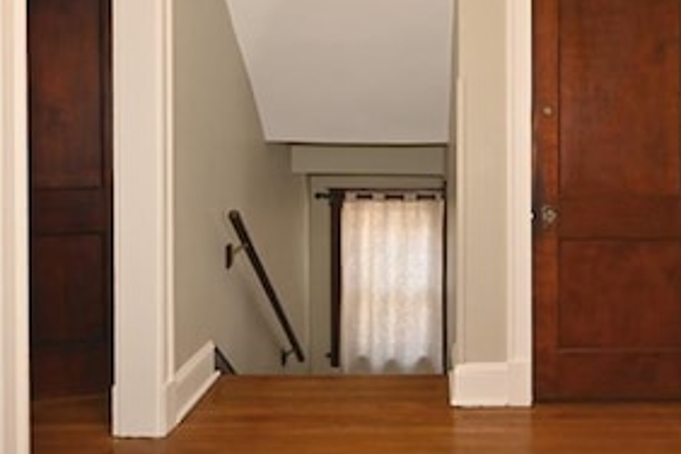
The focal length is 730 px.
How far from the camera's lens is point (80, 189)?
12.1 ft

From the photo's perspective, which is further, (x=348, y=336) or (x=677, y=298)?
(x=348, y=336)

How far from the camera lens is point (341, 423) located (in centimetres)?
316

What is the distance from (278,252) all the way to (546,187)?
8.71ft

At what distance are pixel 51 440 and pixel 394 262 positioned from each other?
12.0ft

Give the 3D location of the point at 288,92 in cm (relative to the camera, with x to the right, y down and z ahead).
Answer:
(-28, -77, 420)

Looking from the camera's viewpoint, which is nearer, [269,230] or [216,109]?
[216,109]

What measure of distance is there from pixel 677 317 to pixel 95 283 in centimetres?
272

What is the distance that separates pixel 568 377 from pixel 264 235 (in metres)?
2.35

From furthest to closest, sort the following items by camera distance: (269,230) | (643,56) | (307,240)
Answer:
(307,240) > (269,230) > (643,56)

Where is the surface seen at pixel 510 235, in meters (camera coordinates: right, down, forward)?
(0.76, 0.04, 3.20)

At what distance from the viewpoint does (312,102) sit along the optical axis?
4225 mm

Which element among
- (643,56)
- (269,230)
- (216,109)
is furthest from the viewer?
(269,230)

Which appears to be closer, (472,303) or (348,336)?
(472,303)

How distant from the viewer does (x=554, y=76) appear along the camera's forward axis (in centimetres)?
311

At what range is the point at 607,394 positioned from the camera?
3262mm

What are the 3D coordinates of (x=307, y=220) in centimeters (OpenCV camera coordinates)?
(-24, -7, 630)

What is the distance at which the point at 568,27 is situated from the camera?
308cm

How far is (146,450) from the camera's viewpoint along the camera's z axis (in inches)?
119

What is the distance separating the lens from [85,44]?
3582mm

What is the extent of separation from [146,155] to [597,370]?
6.97ft

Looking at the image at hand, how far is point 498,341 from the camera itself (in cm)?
327

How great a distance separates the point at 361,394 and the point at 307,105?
1666mm
